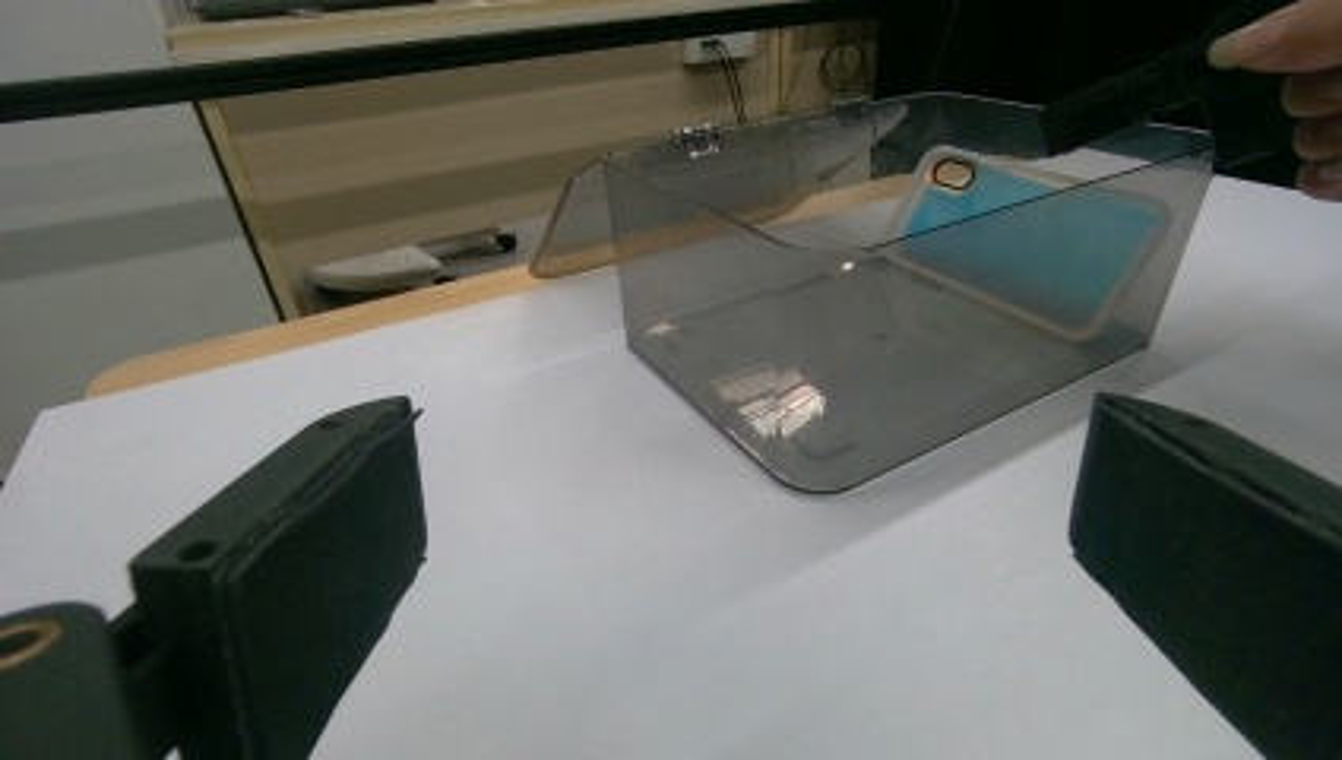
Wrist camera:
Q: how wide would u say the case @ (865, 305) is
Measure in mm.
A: 254 mm
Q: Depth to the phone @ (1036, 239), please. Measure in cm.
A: 24.4 cm
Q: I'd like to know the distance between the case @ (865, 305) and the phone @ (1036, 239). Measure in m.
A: 0.079 m
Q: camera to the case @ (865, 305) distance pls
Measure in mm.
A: 217 mm
